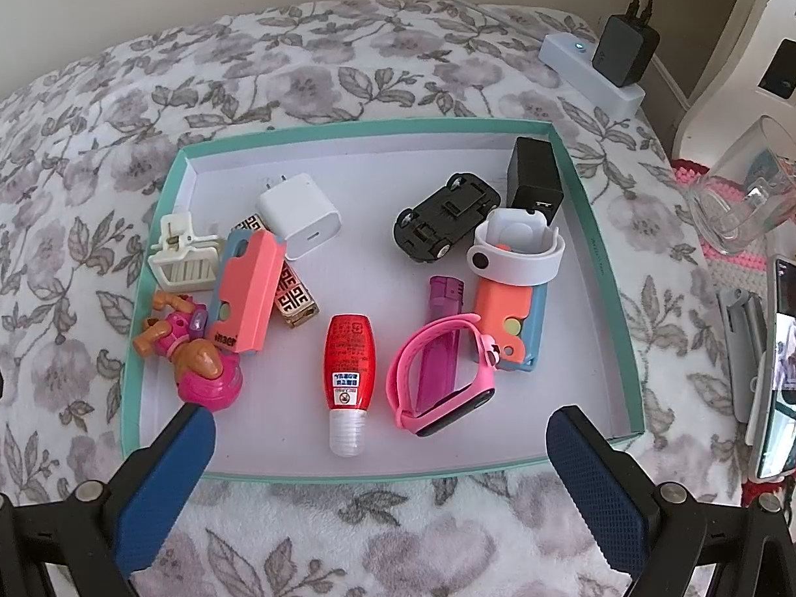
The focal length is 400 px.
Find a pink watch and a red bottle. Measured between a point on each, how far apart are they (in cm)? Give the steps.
Pink watch: at (480, 389), depth: about 18.4 cm
Red bottle: at (350, 363), depth: about 20.8 cm
Difference across the image: about 6.4 cm
Depth difference = 20.8 - 18.4 = 2.4 cm
Straight-line distance = sqrt(difference across the image^2 + depth difference^2) = sqrt(6.4^2 + 2.4^2) = 6.8 cm
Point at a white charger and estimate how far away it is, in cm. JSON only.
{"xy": [296, 210], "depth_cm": 24.3}
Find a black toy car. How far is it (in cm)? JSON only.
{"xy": [426, 231], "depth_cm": 23.9}
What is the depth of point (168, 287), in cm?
24.5
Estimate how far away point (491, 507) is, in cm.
19.1
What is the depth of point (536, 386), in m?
0.218
